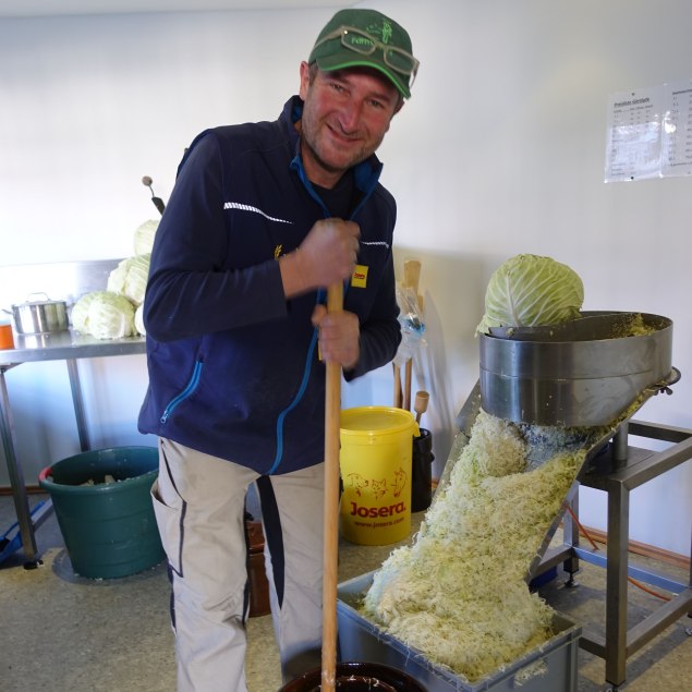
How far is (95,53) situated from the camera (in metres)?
3.43

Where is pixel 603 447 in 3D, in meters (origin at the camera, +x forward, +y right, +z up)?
(1.88, 0.76, -0.30)

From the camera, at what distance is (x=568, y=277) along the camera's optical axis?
193 cm

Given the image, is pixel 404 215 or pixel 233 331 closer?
pixel 233 331

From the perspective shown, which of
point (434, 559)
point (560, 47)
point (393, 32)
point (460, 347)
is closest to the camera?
point (393, 32)

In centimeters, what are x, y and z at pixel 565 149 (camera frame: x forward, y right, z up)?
(279, 96, 86)

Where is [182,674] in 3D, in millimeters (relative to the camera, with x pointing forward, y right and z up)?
(1562, -401, -804)

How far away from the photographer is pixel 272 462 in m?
1.55

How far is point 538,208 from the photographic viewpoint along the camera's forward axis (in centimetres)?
292

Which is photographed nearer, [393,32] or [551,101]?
[393,32]

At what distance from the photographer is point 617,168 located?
263cm

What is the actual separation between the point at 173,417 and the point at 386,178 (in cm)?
244

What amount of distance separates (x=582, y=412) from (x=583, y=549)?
1.17m

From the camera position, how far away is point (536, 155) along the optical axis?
289 centimetres

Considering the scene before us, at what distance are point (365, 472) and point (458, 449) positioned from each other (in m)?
0.92

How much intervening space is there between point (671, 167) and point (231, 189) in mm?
1909

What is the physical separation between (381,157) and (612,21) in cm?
135

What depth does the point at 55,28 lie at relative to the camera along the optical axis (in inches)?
133

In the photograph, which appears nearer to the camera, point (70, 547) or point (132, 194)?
point (70, 547)

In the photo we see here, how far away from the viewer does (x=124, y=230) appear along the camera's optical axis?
3.62m

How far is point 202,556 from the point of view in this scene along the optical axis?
1.51 m

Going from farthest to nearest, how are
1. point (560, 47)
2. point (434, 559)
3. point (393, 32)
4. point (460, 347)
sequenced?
point (460, 347) > point (560, 47) > point (434, 559) > point (393, 32)

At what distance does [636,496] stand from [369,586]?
1498 mm
